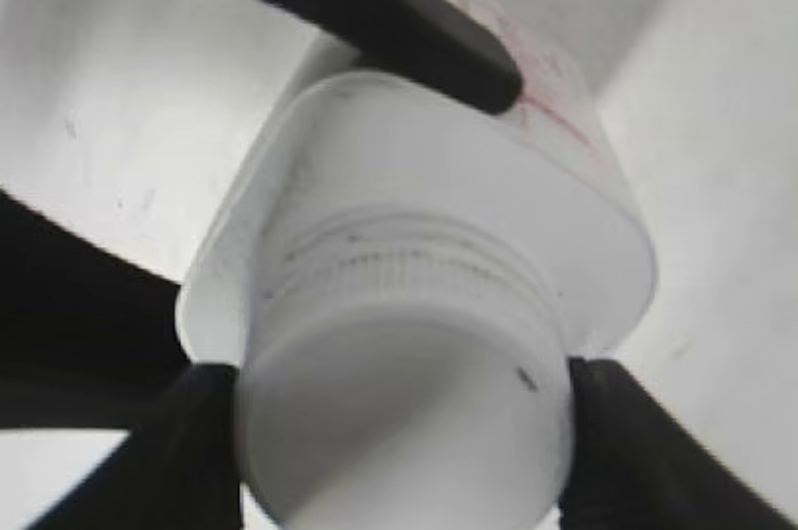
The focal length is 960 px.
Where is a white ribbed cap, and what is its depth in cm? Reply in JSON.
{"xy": [401, 434], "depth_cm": 10.3}
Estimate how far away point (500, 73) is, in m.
0.118
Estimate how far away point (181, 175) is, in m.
0.228
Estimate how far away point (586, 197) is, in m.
0.118
